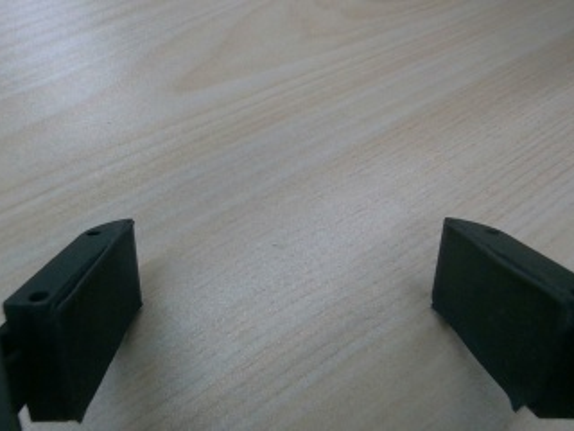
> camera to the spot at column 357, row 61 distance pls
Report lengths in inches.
Its depth is about 5.9in.
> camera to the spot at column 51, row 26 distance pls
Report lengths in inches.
Its depth is about 5.8in.
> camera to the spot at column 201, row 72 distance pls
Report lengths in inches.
Its depth is about 5.6in.
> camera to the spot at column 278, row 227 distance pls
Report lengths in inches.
Its depth is about 4.4in.
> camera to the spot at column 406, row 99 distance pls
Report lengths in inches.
Its depth is about 5.6in.
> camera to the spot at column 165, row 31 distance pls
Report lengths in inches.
Its depth is about 6.0in.
